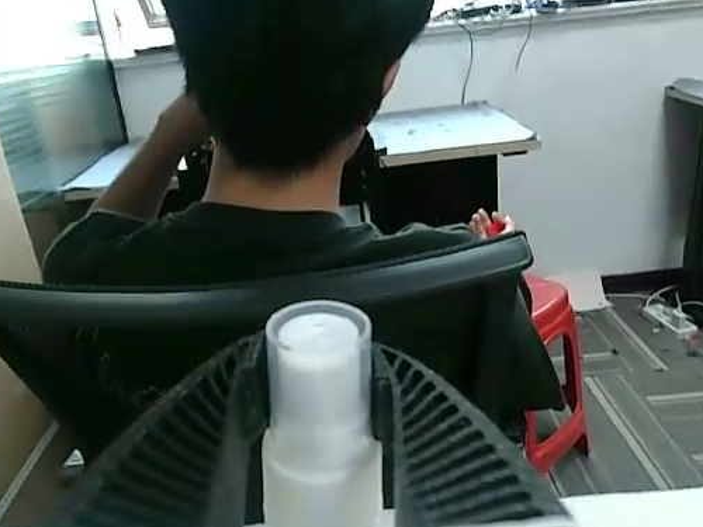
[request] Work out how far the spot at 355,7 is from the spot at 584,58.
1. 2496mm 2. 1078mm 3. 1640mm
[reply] 3. 1640mm
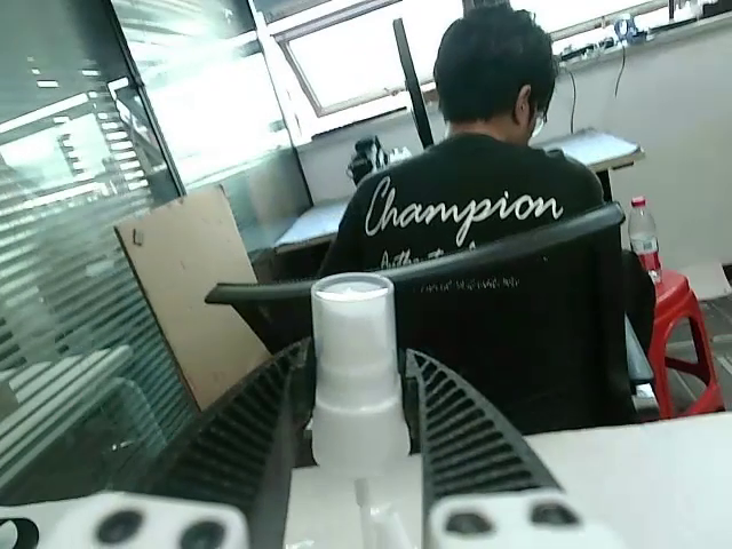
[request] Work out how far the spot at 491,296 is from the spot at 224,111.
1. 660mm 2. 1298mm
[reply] 2. 1298mm
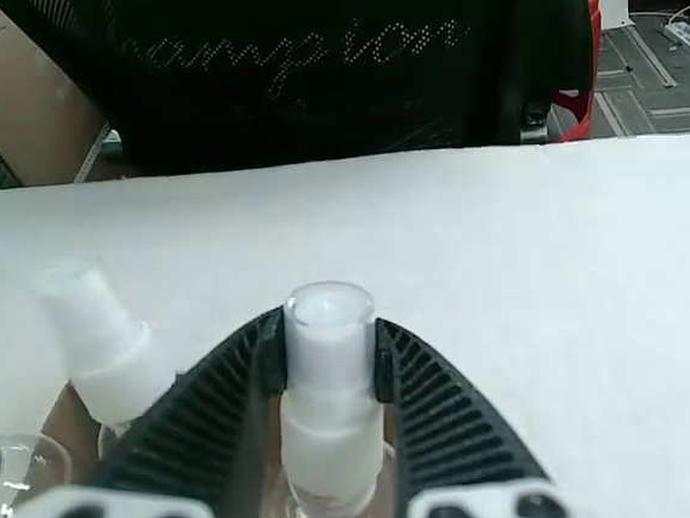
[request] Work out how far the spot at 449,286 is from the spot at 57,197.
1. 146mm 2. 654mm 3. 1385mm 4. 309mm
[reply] 4. 309mm
